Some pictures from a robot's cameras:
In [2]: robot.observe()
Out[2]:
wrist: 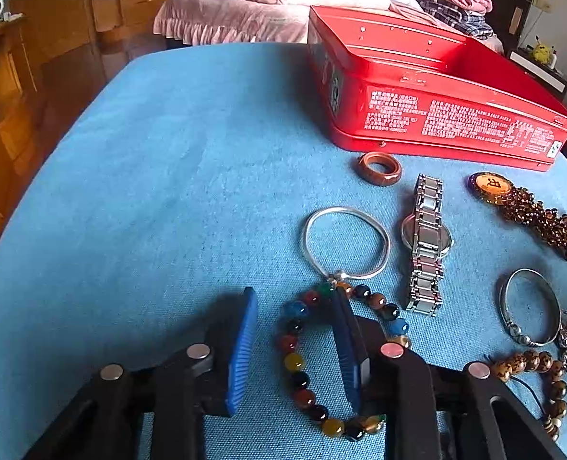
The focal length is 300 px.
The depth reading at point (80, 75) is 1.70 m.
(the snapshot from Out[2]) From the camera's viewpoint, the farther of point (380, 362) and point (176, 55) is point (176, 55).
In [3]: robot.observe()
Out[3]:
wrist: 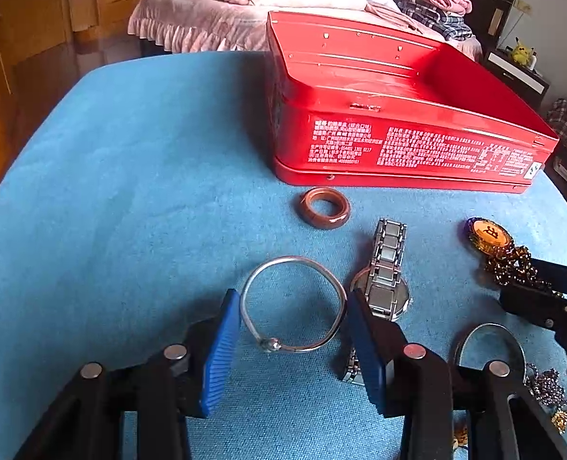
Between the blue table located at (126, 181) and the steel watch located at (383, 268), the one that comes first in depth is the steel watch.
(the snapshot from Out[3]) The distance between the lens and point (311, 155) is 0.17 m.
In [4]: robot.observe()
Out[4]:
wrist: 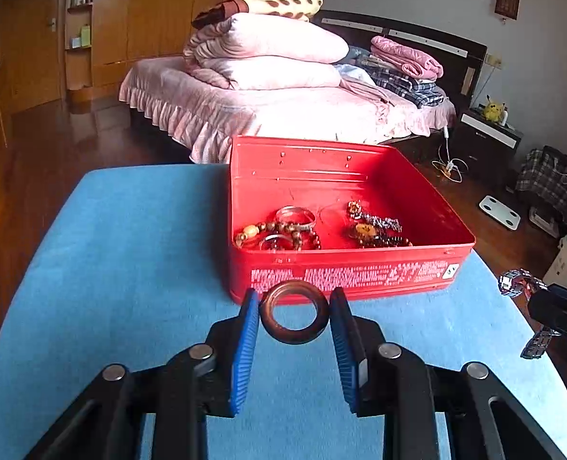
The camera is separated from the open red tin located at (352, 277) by 0.25 m.
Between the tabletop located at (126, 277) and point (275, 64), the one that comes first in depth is the tabletop located at (126, 277).
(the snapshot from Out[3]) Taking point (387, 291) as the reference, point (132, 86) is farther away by 0.13 m.
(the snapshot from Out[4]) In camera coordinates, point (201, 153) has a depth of 1.07 m.
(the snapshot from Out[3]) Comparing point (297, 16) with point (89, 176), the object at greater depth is point (297, 16).
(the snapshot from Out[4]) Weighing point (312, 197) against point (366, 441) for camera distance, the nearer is point (366, 441).
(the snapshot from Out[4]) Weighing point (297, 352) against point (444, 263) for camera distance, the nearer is point (297, 352).
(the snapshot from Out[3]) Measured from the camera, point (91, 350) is 0.11 m away.
